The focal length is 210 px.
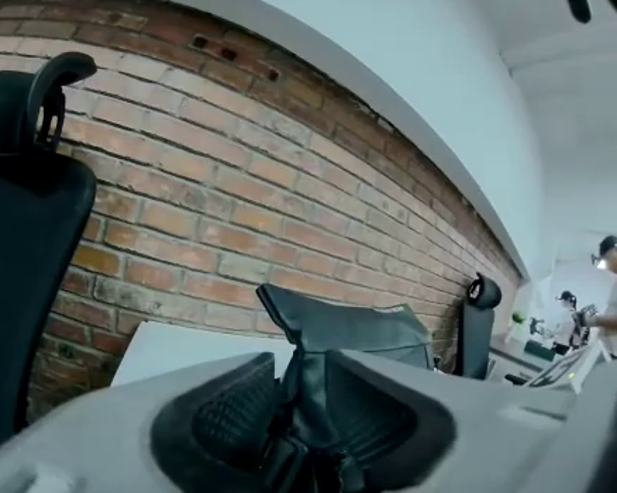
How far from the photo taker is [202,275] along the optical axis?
0.416 m

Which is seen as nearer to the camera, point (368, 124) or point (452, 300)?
point (368, 124)

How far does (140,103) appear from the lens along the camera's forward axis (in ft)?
1.034

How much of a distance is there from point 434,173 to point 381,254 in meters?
0.417

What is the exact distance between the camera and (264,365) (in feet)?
0.296

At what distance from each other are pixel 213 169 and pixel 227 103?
15.4 centimetres

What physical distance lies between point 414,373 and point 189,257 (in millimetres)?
439

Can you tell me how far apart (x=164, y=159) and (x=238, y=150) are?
6.10 inches

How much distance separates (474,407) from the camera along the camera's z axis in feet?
0.132

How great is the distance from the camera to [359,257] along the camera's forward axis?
1.996 feet

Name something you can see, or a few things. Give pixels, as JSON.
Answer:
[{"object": "buckle", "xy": [302, 451]}]

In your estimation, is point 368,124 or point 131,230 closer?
point 131,230

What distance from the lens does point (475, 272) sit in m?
1.056

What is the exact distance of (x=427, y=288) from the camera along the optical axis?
807 millimetres

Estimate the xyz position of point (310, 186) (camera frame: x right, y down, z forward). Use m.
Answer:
(0.005, -0.147, 0.511)

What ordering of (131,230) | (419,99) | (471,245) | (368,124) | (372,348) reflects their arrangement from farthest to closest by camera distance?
(471,245)
(368,124)
(419,99)
(131,230)
(372,348)

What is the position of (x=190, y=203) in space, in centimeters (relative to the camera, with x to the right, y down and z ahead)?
(-23.6, -8.8, 39.2)

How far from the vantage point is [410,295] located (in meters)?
0.755
